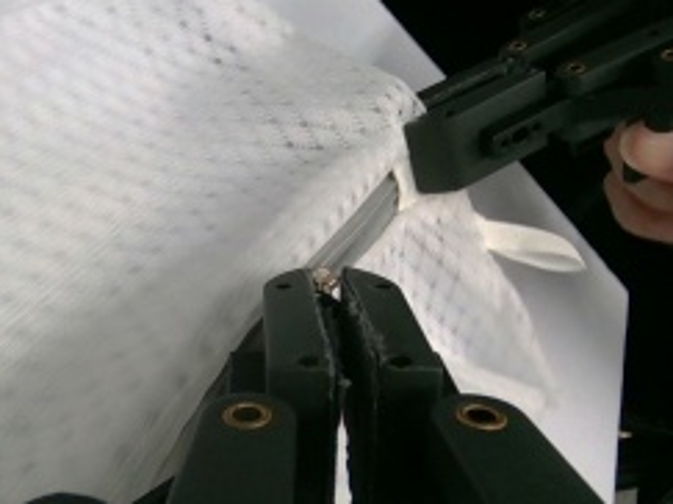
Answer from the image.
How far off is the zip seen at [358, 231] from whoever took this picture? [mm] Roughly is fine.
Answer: 174 millimetres
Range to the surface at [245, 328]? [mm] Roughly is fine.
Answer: 118 millimetres
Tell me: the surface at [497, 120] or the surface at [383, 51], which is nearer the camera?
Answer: the surface at [497, 120]
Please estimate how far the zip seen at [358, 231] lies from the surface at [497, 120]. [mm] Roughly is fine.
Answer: 53 millimetres
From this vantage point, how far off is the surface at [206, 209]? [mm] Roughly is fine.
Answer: 148 millimetres
